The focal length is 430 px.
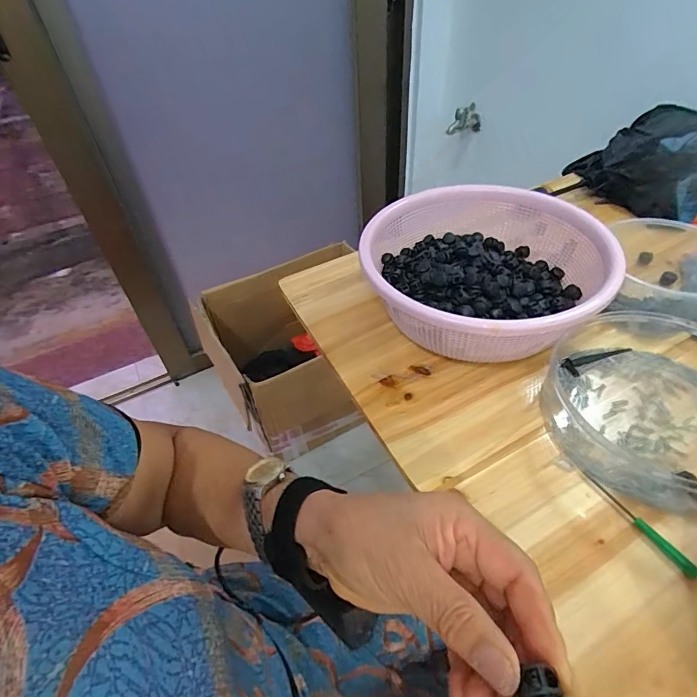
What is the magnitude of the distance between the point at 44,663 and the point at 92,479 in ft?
0.318

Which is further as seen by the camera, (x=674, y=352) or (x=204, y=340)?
(x=204, y=340)

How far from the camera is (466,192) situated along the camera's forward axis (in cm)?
57.3

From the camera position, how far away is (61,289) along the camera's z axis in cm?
204.6

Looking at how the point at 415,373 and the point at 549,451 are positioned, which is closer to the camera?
the point at 549,451

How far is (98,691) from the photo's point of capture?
0.186 meters

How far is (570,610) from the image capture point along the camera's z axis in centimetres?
33.2

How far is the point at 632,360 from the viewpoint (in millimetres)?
483

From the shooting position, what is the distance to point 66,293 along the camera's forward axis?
2015 millimetres

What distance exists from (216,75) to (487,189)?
459 millimetres

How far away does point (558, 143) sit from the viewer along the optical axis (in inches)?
49.05

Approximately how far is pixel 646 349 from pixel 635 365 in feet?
0.111

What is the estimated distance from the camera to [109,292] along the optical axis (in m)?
1.979

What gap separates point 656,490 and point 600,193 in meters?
0.540

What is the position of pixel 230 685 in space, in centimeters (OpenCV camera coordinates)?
(-6.9, 19.5, 25.7)

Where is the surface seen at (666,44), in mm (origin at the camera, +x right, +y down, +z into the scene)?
(763, -734, 1014)

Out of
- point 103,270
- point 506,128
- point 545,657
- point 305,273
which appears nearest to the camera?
point 545,657

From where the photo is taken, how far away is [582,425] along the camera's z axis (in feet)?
1.414

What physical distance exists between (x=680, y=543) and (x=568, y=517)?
8.0cm

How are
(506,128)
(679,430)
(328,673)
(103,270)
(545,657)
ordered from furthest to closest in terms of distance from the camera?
(103,270), (506,128), (328,673), (679,430), (545,657)

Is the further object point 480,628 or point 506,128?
point 506,128

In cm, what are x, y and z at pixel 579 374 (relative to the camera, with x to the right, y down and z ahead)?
(24.8, 2.6, 47.1)

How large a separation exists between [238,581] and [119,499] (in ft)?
0.928
